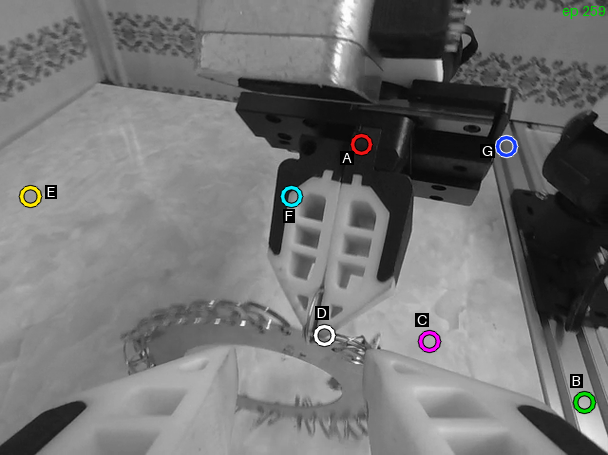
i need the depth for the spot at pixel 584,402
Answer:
30.2 centimeters
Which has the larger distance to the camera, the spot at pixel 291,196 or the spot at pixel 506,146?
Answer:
the spot at pixel 506,146
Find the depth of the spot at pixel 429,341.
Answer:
34.0 centimeters
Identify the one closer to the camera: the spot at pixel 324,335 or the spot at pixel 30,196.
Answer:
the spot at pixel 324,335
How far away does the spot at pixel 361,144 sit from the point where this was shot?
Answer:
13.4 centimeters
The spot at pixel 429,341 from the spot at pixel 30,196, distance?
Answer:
49.9 centimeters
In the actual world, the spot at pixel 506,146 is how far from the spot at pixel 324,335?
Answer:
56.7 centimeters
